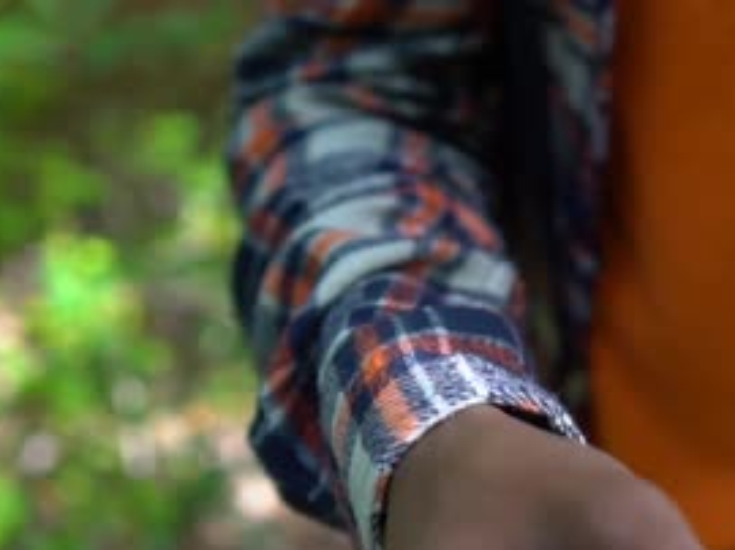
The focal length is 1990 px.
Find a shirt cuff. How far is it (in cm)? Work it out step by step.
Pixel: (412, 423)
Edge pixels: (338, 488), (504, 368)
Span in the image = sqrt((504 - 338)**2 + (488 - 368)**2) = 205 px
Actual span ~ 6.7 cm
Distance = focal length * actual span / span in the image = 1990 * 6.7 / 205 = 65.0 cm
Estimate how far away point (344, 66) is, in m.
0.799
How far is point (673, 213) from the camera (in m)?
0.816
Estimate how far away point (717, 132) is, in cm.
79.7
